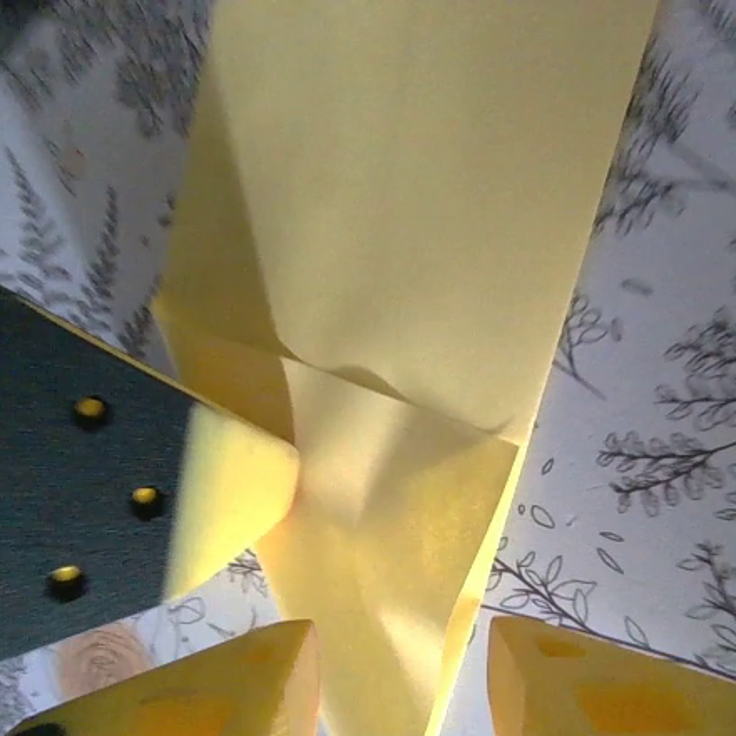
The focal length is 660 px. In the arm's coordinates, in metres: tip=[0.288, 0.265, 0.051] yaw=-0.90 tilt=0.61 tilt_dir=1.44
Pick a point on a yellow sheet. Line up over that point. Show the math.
Yellow sheet: pixel (385, 208)
Where the gripper would land: (487, 580)
Gap right in the picture: about -0.020 m
Gap up in the picture: about 0.075 m
Picture right, in the arm's axes = (cos(yaw), sin(yaw)) = (cos(-0.90), sin(-0.90)) = (0.622, -0.783)
Picture up, in the arm's axes = (-sin(yaw), cos(yaw)) = (0.783, 0.622)
Move = gap right * picture right + gap up * picture up = -0.020 * (0.622, -0.783) + 0.075 * (0.783, 0.622) = (0.046, 0.062) m
Target = tip + move = (0.288, 0.265) + (0.046, 0.062) = (0.334, 0.327) m
Length of the move = sqrt(0.046^2 + 0.062^2) = 0.077 m
Already lined up (within 0.02 m)? 0.077 >= 0.02, so no
